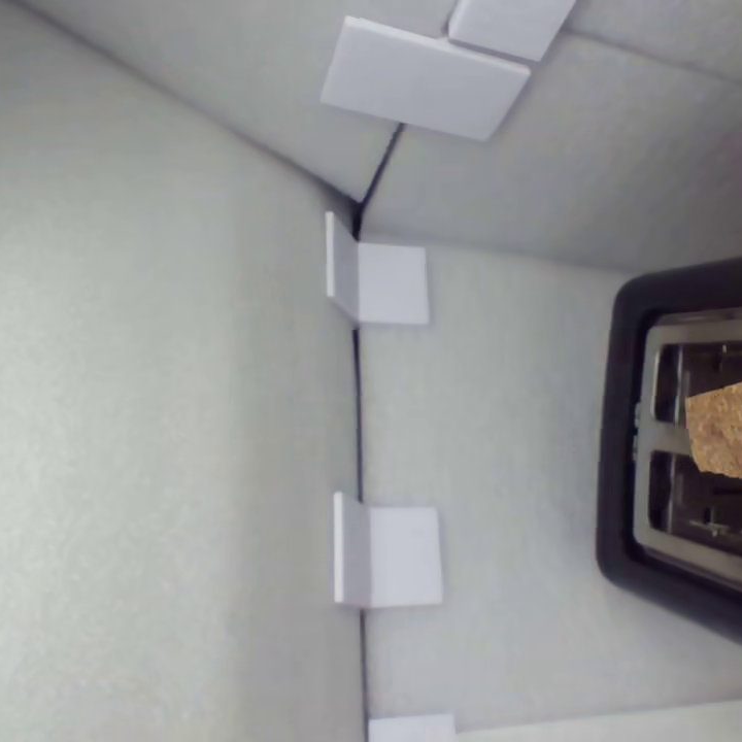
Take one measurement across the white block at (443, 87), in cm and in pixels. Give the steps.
Actual size ≈ 12.2 cm
Edges: (333, 58), (510, 105)
Apparent size = √((510 - 333)² + (105 - 58)²) = 183 px
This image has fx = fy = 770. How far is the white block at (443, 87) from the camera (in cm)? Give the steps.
Depth = focal length · actual size / apparent size = 770 · 12.2 / 183 = 51.3 cm
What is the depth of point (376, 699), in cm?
53.3
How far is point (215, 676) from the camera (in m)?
0.405
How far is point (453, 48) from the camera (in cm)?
47.5
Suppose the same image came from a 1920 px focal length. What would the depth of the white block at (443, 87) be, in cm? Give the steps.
Depth = focal length · actual size / apparent size = 1920 · 12.2 / 183 = 128.0 cm
